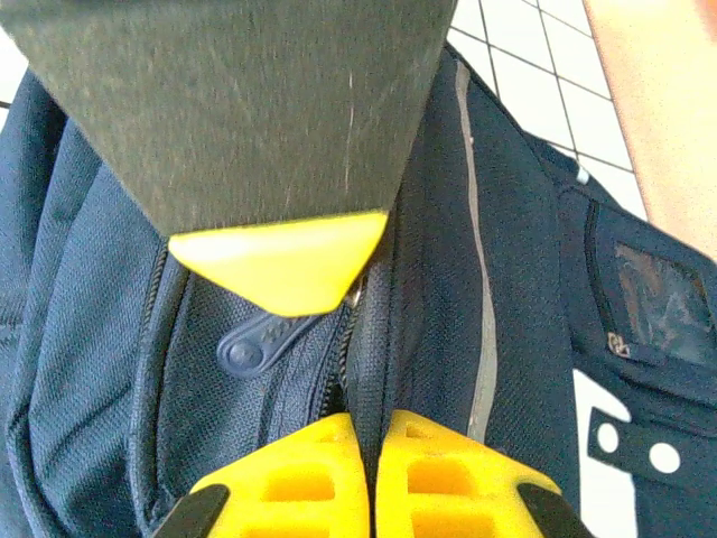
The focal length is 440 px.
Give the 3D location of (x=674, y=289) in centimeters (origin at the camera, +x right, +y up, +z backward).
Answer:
(21.7, -1.1, -30.0)

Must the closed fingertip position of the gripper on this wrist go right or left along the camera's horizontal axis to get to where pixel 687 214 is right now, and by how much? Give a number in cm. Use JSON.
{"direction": "right", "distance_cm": 35.8}

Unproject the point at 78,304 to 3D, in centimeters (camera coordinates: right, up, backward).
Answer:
(-6.7, -0.7, -10.6)

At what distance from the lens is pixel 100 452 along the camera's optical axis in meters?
0.098

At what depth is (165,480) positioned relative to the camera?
0.096 metres

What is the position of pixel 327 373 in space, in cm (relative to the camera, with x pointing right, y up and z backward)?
(-0.6, -2.1, -9.4)

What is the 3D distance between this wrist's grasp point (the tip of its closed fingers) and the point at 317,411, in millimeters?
12

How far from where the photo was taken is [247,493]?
0.203 feet

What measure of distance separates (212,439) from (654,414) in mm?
254

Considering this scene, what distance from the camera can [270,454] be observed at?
7.2cm

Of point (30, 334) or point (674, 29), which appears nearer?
point (30, 334)

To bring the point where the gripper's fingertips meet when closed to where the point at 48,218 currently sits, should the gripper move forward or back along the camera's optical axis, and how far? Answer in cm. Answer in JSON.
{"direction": "forward", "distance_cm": 2.8}

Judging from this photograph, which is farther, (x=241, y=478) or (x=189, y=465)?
(x=189, y=465)

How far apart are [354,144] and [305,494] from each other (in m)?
0.056

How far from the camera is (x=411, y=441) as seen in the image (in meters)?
0.076

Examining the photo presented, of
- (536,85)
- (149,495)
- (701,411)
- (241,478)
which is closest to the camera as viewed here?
(241,478)

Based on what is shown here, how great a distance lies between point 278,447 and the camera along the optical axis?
0.075 m

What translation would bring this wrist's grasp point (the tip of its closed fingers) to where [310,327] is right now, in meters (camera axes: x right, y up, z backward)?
(-0.013, 0.022, -0.006)

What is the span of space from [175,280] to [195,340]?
14 millimetres

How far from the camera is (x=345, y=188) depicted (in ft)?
0.221

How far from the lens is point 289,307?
0.297ft

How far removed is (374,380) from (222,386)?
1.60 inches

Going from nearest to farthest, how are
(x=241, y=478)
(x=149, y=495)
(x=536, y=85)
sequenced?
(x=241, y=478), (x=149, y=495), (x=536, y=85)

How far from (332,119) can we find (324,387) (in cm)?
5.6

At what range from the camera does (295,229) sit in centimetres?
7.0

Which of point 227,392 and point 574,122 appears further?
point 574,122

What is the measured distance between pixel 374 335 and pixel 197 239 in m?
0.035
